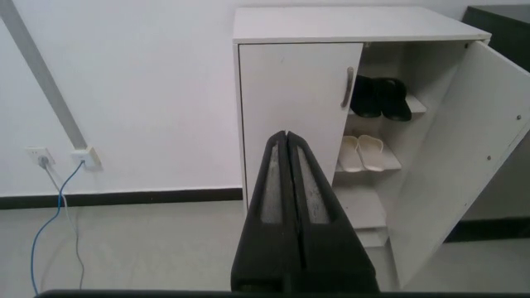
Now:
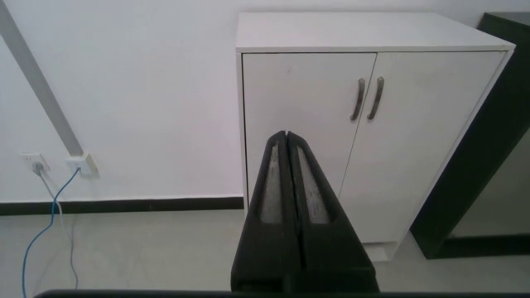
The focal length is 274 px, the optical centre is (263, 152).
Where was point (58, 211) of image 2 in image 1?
[63, 204]
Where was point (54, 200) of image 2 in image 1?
[59, 193]
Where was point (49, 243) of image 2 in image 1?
[55, 235]
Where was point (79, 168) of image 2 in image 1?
[83, 161]
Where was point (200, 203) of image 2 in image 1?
[201, 194]
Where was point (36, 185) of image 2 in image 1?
[41, 179]
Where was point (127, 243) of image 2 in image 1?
[130, 234]
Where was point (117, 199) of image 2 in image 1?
[120, 192]
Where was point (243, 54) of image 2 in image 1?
[239, 45]
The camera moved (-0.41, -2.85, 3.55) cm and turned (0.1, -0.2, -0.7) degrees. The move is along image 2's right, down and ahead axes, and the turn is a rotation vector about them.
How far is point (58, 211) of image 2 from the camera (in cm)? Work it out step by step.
In image 1: (63, 204)
Lens distortion: small
Corrected for the turn = (63, 204) rotated by (-0.1, 0.2, 0.7) degrees = (64, 202)
Shift in y = 202 - 211 = -9 px, too small to triangulate
Depth by eye ≈ 104.5 cm
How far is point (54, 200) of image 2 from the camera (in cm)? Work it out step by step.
In image 1: (59, 193)
Lens distortion: small
Corrected for the turn = (59, 193) rotated by (-0.1, 0.2, 0.7) degrees = (60, 191)
Shift in y = 191 - 200 = -9 px, too small to triangulate
Depth by eye ≈ 97.9 cm
